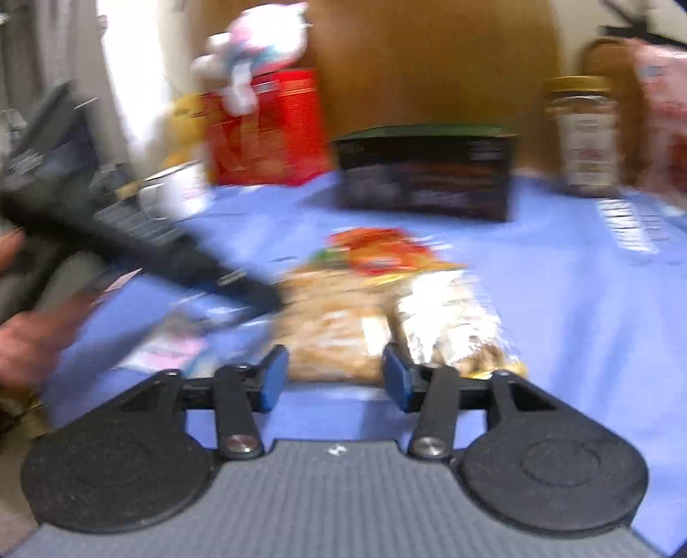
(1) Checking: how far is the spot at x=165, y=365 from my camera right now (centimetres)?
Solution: 19.1
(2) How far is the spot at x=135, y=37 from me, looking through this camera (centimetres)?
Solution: 53.3
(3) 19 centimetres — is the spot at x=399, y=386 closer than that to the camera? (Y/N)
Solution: Y
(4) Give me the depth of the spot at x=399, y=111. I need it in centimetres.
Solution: 46.6
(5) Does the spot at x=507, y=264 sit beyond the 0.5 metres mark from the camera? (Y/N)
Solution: N
